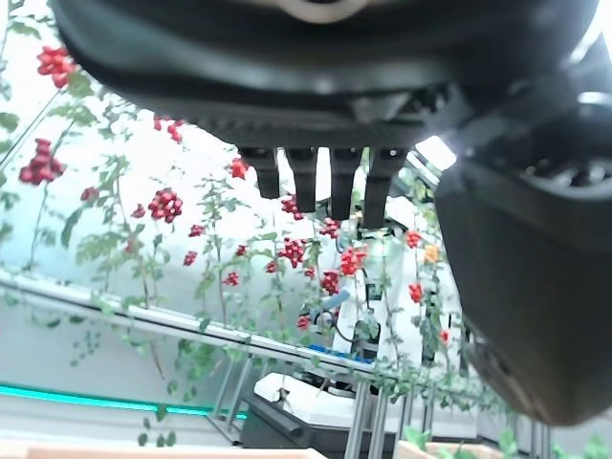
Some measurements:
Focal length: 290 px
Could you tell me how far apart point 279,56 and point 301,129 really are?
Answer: 1.7 cm
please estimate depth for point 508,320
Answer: 6.9 cm
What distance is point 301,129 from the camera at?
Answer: 6.9 cm
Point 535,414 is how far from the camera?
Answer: 8.2 cm
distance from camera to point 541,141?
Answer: 5.9 cm
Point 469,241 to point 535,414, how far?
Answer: 5.7 cm
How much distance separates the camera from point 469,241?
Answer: 7.1 cm
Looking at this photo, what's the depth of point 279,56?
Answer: 5.3 cm
